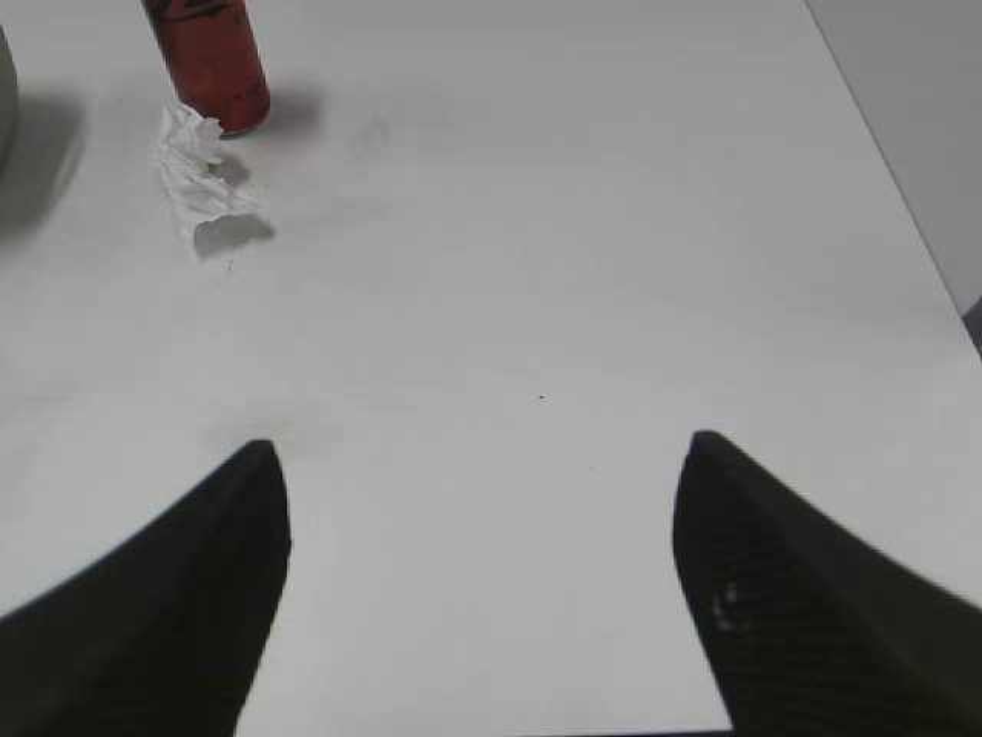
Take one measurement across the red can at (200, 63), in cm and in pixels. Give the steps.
True size ≈ 5.4 cm
Edges: (169, 73), (256, 48)
Size in the image = sqrt((256 - 169)^2 + (73 - 48)^2) = 91 px
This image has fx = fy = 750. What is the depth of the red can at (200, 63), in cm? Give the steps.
Depth = focal length * true size / size in the image = 750 * 5.4 / 91 = 44.5 cm
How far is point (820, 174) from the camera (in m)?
0.483
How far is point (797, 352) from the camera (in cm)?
40.5
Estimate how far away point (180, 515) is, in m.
0.094
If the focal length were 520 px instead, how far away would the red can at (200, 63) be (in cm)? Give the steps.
Depth = focal length * true size / size in the image = 520 * 5.4 / 91 = 30.9 cm
